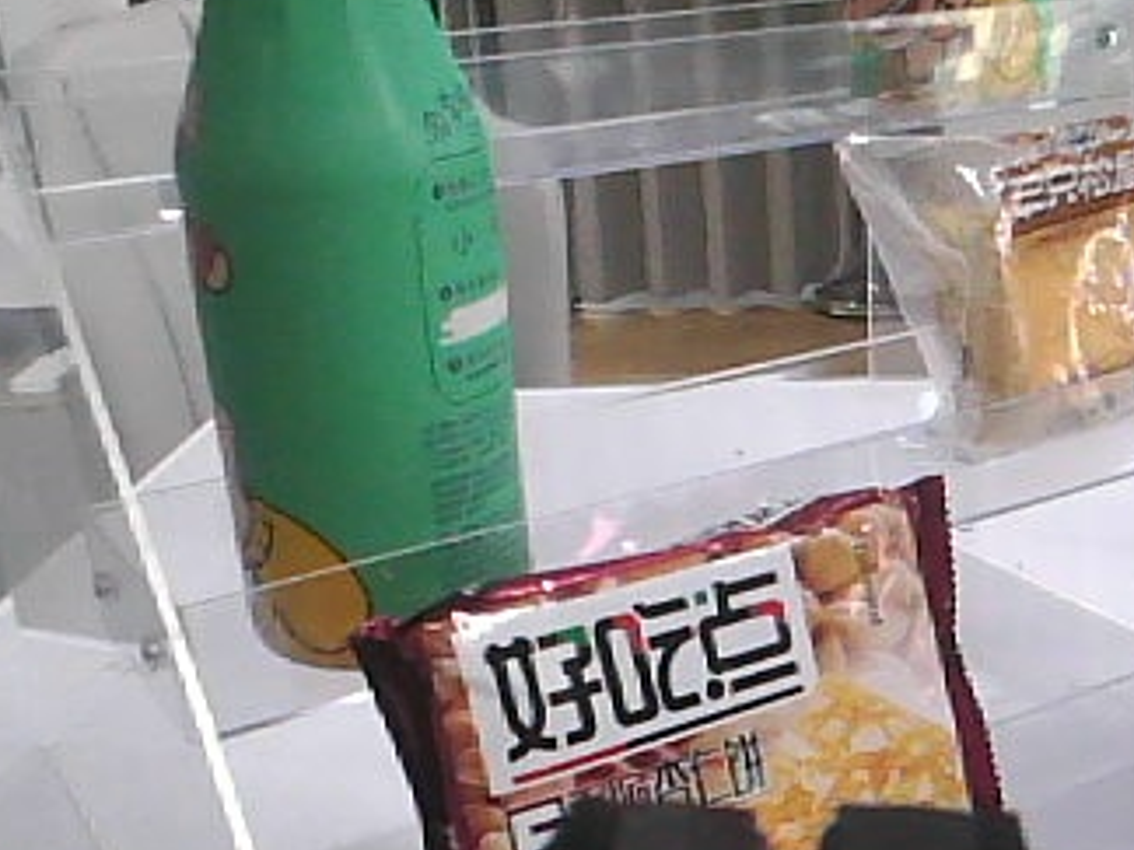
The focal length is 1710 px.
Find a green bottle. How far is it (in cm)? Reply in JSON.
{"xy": [348, 264], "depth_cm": 35.2}
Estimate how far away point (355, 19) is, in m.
0.347
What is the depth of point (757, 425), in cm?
87.1
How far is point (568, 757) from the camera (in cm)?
35.1
